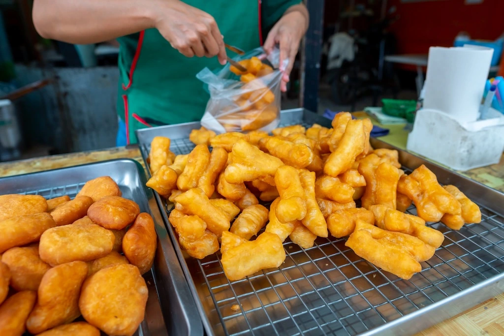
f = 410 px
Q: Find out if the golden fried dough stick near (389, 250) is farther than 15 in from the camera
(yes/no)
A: Yes
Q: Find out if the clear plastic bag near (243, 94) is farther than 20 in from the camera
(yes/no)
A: Yes
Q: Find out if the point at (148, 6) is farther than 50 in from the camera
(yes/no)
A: No
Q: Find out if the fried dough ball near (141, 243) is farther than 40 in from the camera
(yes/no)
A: No
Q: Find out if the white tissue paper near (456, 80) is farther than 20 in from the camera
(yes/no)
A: Yes
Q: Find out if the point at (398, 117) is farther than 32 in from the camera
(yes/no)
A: Yes
